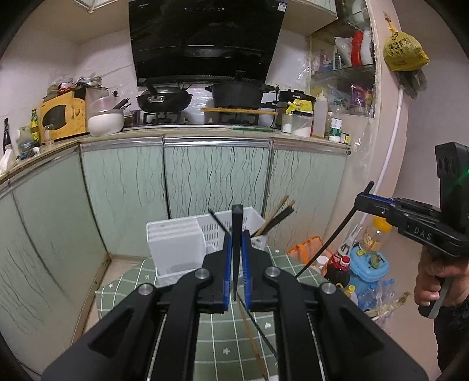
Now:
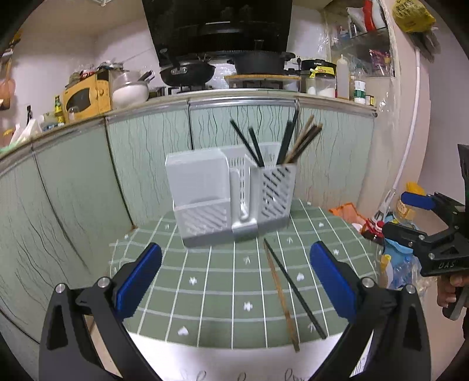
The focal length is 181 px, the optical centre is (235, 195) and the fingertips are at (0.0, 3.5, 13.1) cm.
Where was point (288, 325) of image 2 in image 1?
[258, 364]
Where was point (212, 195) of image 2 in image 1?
[190, 261]
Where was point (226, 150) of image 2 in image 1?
[202, 218]
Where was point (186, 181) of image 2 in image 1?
[166, 252]
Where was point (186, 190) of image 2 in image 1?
[167, 258]
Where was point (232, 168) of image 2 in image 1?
[208, 241]
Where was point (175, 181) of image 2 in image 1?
[156, 251]
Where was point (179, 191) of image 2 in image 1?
[161, 259]
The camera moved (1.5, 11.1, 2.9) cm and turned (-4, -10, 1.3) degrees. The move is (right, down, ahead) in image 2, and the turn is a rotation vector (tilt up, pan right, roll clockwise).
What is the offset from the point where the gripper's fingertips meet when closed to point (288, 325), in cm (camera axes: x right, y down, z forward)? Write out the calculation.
Same point in image 1: (258, 364)
Lens distortion: too large to triangulate
Depth ≈ 21.0 cm
Right of the camera ≈ 7.9 cm
Down from the camera ≈ 19.4 cm
From the fingertips = (right, down, depth) - fingertips = (7.9, 19.4, 21.0) - (0.0, 3.5, 13.1) = (7.9, 15.9, 7.9) cm
Between the fingers? no
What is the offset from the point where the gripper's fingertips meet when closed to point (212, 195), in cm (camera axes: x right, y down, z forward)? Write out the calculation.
Same point in image 1: (190, 261)
Lens distortion: too large to triangulate
Depth ≈ 32.2 cm
Right of the camera = (x - centre x) · depth / focal length = (212 - 235) · 32.2 / 181 = -4.1 cm
Down from the camera = (y - centre y) · depth / focal length = (195 - 195) · 32.2 / 181 = 0.0 cm
From the fingertips = (right, down, depth) - fingertips = (-4.1, 0.0, 32.2) - (0.0, 3.5, 13.1) = (-4.1, -3.5, 19.1) cm
Between the fingers? no
